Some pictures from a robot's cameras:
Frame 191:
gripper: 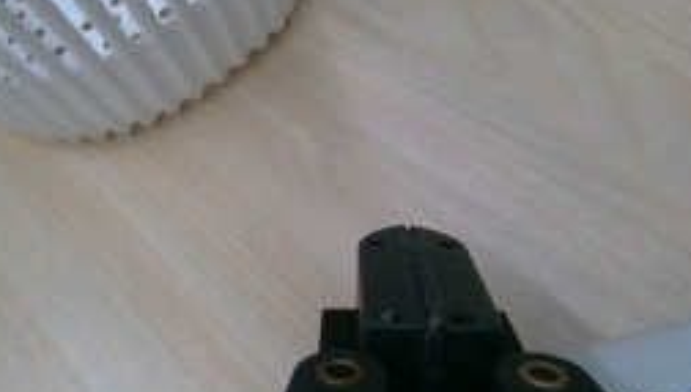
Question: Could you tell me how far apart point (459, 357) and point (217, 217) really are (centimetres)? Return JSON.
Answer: {"estimate_cm": 9.2}

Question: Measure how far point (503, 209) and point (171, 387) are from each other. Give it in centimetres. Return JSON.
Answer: {"estimate_cm": 8.6}

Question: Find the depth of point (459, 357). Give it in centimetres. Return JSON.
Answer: {"estimate_cm": 7.3}

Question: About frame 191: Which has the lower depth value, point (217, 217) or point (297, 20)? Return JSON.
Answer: {"estimate": "point (217, 217)"}

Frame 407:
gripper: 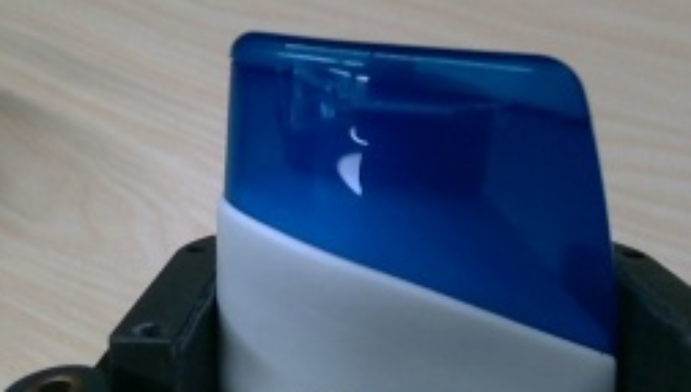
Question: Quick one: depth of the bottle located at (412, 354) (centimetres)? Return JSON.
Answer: {"estimate_cm": 6.9}

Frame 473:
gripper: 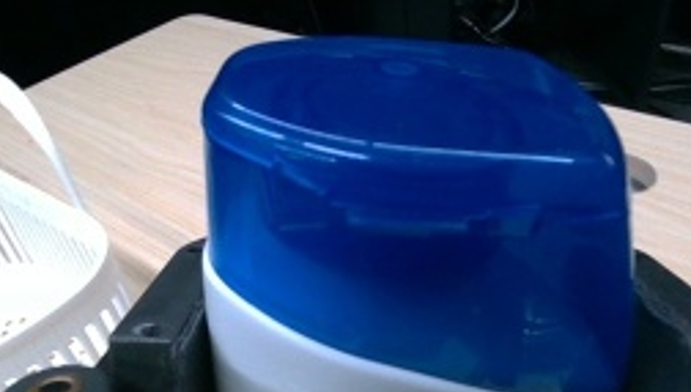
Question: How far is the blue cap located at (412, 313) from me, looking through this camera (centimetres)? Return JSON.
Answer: {"estimate_cm": 6.4}

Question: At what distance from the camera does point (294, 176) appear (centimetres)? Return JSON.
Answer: {"estimate_cm": 6.2}

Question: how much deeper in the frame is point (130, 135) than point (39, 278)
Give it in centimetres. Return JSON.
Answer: {"estimate_cm": 18.1}

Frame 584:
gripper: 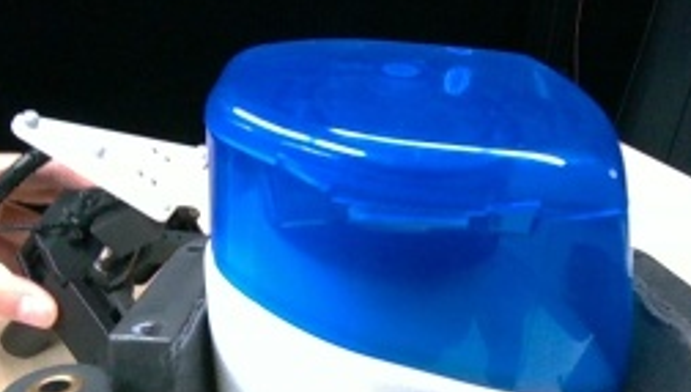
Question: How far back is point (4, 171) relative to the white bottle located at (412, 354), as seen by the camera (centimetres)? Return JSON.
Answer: {"estimate_cm": 22.4}

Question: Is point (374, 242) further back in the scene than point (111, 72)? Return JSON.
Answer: {"estimate": false}

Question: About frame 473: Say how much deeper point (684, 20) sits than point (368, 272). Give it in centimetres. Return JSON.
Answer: {"estimate_cm": 175.8}

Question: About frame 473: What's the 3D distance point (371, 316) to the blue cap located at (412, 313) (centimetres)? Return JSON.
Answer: {"estimate_cm": 0.4}

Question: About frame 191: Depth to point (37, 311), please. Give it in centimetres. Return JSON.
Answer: {"estimate_cm": 14.8}

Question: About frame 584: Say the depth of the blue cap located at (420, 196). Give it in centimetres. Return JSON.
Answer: {"estimate_cm": 6.1}

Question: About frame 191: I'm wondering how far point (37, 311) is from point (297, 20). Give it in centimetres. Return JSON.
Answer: {"estimate_cm": 10.5}

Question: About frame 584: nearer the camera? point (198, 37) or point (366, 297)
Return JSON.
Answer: {"estimate": "point (366, 297)"}

